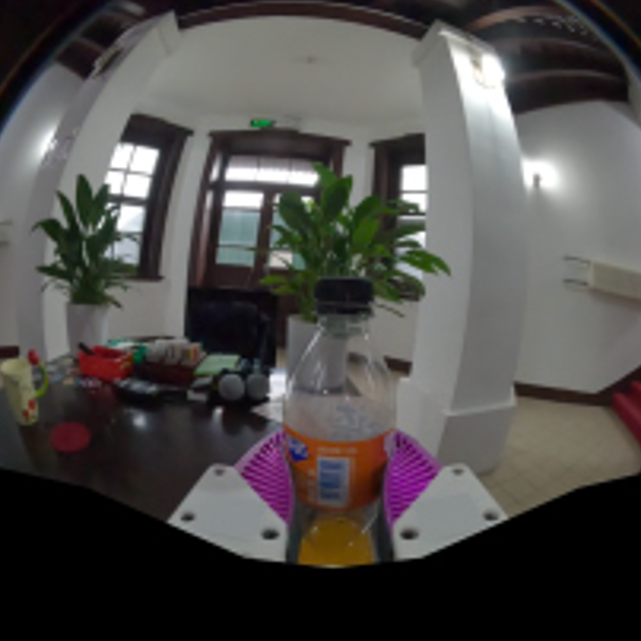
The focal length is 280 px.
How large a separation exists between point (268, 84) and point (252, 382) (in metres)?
3.423

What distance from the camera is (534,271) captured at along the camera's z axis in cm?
215.1

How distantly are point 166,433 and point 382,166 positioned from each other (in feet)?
12.305

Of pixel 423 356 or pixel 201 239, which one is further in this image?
pixel 201 239

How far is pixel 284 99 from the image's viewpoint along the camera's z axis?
2674mm

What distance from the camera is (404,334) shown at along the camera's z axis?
3.276 metres

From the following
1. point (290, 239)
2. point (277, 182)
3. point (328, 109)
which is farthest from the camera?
point (277, 182)

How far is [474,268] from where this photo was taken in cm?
103.6

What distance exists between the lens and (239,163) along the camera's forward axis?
3482 mm

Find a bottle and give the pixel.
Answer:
(337, 433)

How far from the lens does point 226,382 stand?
1.654ft

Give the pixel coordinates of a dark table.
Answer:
[106,439]

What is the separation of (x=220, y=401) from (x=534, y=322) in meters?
2.910

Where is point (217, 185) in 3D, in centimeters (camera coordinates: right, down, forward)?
(-147.5, -188.2, 337.8)

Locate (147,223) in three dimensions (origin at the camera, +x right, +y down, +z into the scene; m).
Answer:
(-2.392, -1.303, 3.078)

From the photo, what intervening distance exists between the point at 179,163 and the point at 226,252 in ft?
5.007

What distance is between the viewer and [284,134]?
3122 mm

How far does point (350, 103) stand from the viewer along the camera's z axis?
2.657 meters

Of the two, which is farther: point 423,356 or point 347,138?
point 347,138
